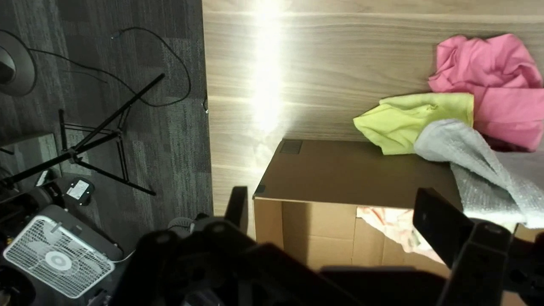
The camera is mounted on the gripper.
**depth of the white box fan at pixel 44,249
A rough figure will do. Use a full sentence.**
From the look of it, the white box fan at pixel 44,249 is 184 cm from the camera.

